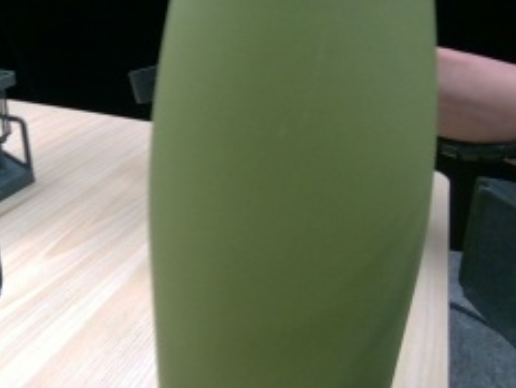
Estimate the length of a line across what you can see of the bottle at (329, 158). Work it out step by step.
Real size: about 5.8 cm
Endpoints: (151, 158), (433, 158)
Size in the image = 433 - 151 = 282 px
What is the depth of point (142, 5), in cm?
112.5
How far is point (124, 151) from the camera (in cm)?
51.5
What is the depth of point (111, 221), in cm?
38.2
